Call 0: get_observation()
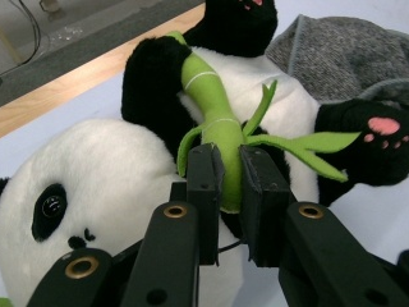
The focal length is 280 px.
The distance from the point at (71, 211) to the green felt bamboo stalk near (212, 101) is 8.6 centimeters.
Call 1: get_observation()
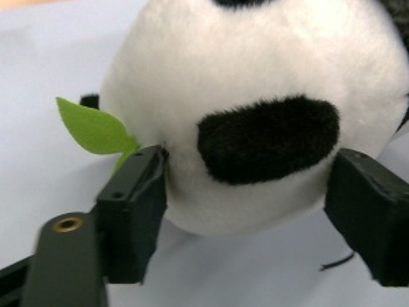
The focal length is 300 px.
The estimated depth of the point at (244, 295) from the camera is 16.0 centimeters.
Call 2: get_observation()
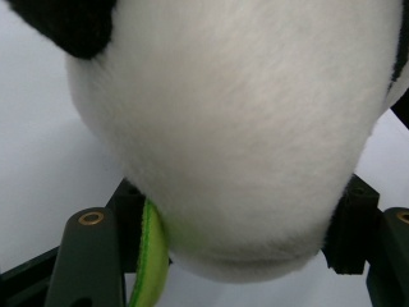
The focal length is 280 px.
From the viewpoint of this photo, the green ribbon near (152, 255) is 6.8 centimeters away.
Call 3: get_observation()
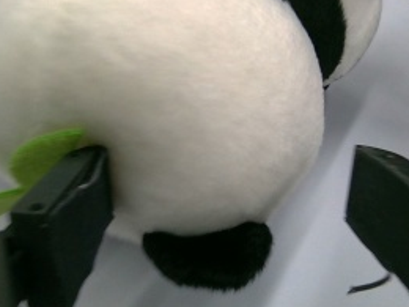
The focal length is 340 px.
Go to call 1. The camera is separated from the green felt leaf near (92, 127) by 12.5 centimeters.
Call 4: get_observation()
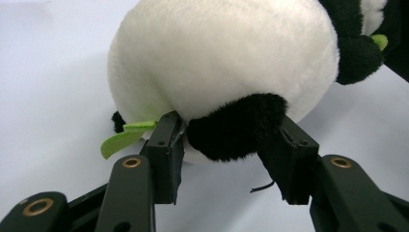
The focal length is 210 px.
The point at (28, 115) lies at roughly 15.2 centimeters from the camera.
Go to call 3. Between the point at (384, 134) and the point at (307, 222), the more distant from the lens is the point at (384, 134).
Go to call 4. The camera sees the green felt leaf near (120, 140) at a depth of 12.3 centimeters.
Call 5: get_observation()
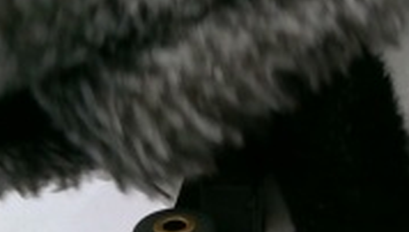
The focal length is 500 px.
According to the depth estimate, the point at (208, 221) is 9.0 centimeters from the camera.
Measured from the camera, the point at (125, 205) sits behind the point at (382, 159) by 21.2 centimeters.
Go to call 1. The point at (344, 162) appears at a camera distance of 8.7 centimeters.
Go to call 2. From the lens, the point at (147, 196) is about 7.2 centimeters away.
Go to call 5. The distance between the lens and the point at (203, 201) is 9.6 centimeters.
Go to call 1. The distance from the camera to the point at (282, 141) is 10.5 centimeters.
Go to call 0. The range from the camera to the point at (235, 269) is 14.1 centimeters.
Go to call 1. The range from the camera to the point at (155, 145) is 10.3 centimeters.
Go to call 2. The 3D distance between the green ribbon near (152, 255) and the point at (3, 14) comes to 18.2 centimeters.
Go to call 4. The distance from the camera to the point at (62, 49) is 19.4 centimeters.
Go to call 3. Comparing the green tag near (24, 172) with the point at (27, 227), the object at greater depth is the green tag near (24, 172).
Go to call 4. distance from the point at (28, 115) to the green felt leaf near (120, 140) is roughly 8.6 centimeters
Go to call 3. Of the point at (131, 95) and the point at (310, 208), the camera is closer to the point at (131, 95).
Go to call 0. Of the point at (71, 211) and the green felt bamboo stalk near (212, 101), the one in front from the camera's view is the point at (71, 211).
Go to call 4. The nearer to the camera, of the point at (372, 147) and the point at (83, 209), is the point at (83, 209).
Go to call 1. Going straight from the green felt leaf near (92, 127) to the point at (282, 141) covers 7.8 centimeters.
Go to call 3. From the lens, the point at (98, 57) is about 9.1 centimeters away.
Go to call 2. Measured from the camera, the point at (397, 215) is 6.9 centimeters away.
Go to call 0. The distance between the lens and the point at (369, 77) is 24.6 centimeters.
